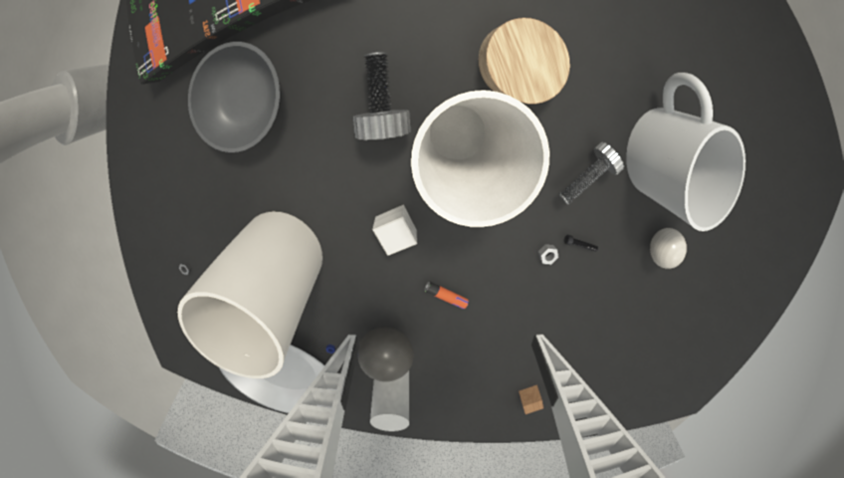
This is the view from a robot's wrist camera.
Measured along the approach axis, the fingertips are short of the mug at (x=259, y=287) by 6 cm.
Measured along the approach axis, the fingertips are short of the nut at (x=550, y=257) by 15 cm.
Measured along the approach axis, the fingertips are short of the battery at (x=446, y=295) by 15 cm.
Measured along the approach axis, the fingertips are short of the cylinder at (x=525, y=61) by 13 cm.
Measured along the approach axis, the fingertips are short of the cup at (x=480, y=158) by 14 cm.
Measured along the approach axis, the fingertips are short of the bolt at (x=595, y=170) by 14 cm.
